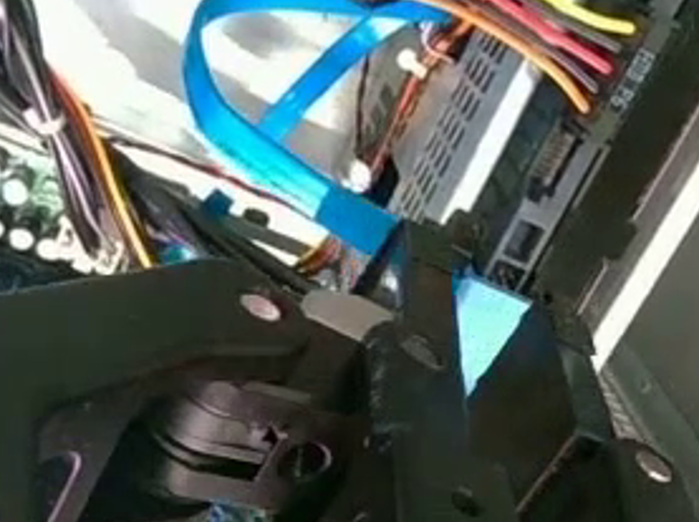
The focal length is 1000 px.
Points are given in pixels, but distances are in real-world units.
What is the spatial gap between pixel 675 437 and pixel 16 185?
209 mm

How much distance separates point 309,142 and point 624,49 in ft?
0.58

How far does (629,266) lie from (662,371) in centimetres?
10.3

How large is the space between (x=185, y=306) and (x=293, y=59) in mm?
235

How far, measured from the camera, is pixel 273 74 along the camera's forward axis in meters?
0.33

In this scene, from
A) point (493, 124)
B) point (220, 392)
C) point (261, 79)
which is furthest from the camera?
point (261, 79)

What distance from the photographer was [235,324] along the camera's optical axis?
4.35 inches

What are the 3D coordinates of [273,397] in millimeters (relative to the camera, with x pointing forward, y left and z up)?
(114, 9, -16)

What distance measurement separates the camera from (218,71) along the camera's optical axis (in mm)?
333

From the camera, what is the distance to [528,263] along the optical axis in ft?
0.65

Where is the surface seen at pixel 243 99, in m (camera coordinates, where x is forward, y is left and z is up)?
(0.336, 0.034, 0.052)

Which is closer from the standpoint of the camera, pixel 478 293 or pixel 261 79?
pixel 478 293

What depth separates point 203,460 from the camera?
10.9 centimetres

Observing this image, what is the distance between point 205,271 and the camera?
11.7 cm

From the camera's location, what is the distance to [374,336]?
0.402 feet

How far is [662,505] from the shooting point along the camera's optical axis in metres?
0.12

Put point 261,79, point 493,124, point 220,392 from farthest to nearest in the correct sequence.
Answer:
1. point 261,79
2. point 493,124
3. point 220,392

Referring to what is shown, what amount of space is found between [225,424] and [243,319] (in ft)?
0.04

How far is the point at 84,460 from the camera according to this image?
93 millimetres

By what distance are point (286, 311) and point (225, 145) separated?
5.7 centimetres

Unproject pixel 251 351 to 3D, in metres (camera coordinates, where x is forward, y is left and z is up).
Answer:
(0.109, 0.011, -0.010)

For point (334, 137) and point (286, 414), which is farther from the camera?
point (334, 137)

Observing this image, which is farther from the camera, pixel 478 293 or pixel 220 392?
pixel 478 293
